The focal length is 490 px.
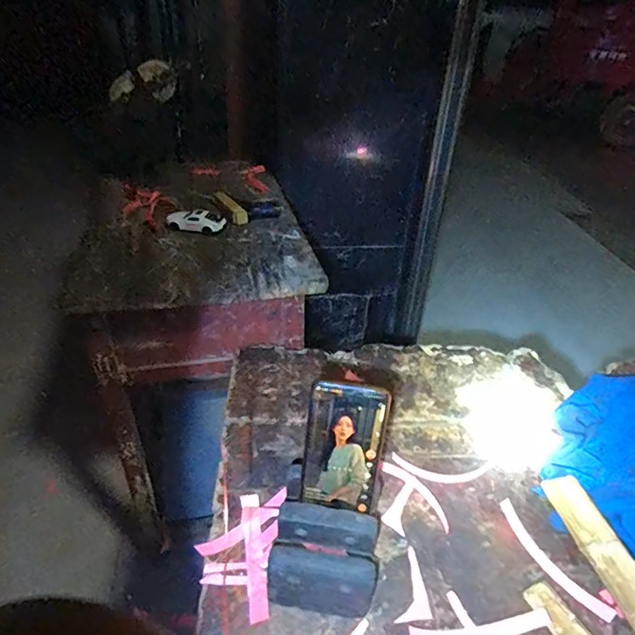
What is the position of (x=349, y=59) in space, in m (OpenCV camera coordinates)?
(0.065, -0.527, 0.997)

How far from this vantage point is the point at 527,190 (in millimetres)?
2374

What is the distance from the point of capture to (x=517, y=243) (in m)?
2.23

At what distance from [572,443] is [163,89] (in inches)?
39.40

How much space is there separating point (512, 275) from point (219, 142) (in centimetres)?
157.9

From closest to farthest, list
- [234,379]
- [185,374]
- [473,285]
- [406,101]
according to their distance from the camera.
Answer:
1. [234,379]
2. [185,374]
3. [406,101]
4. [473,285]

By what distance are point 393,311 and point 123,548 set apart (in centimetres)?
85.4

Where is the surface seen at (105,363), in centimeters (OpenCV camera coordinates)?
(-34.0, 7.4, 78.3)

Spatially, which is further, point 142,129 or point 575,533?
point 142,129

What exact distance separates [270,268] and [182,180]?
1.605 feet

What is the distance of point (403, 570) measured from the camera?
532 mm

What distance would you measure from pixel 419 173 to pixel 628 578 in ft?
2.87

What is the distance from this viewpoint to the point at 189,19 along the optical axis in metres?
0.95

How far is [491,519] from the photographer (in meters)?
0.59

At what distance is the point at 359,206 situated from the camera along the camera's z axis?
1.17m

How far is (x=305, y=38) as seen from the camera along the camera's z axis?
98.1 cm

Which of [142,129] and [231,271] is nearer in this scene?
[231,271]

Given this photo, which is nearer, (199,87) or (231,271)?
(231,271)

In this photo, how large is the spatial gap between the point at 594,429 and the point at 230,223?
2.148ft

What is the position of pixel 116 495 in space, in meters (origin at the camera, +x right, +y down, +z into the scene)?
(-0.421, 0.373, 1.024)

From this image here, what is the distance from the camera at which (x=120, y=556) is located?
106.2cm

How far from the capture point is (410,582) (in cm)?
52.3

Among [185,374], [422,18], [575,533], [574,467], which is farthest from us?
[422,18]
